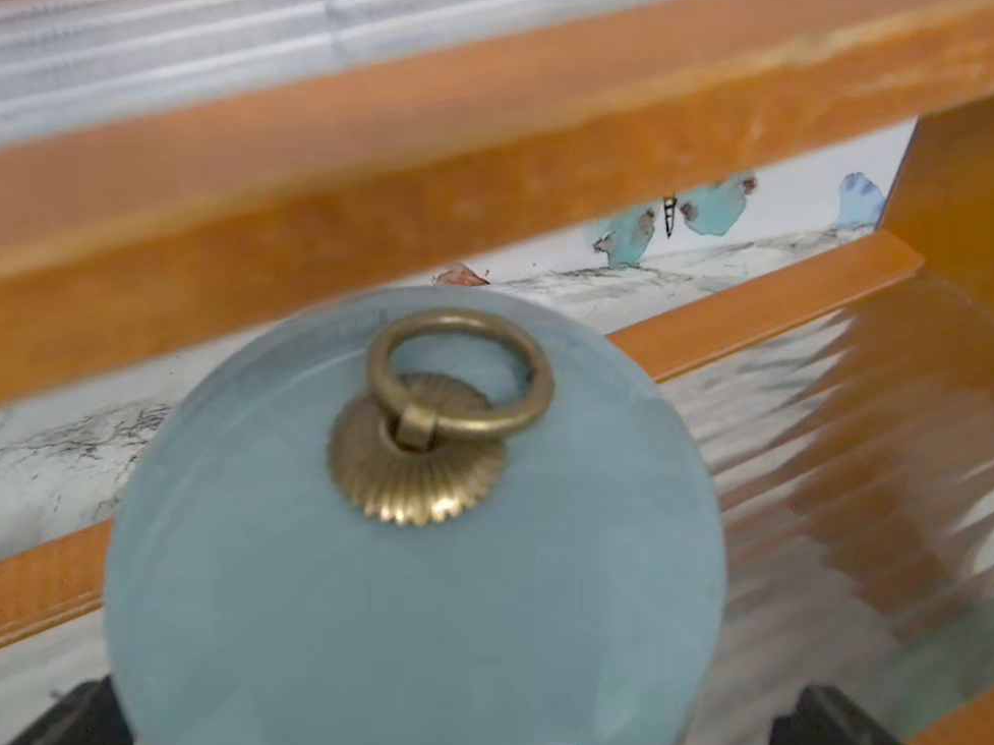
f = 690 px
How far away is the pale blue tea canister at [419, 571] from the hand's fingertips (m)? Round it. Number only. 0.03
